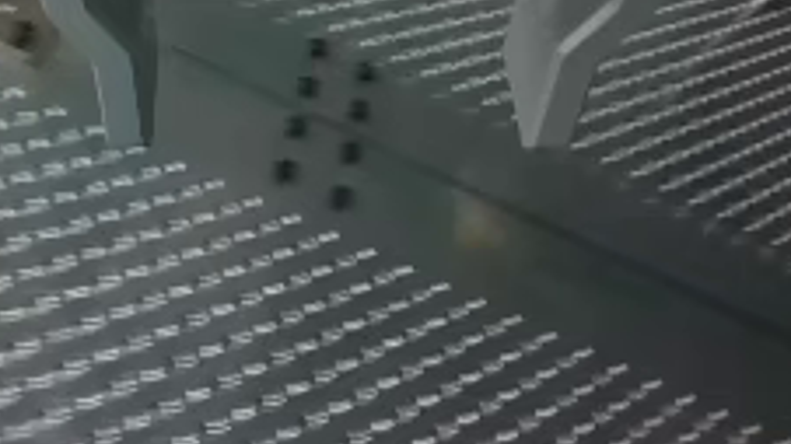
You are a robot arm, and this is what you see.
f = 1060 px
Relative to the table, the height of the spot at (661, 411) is 0cm.
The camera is 37cm above the table.
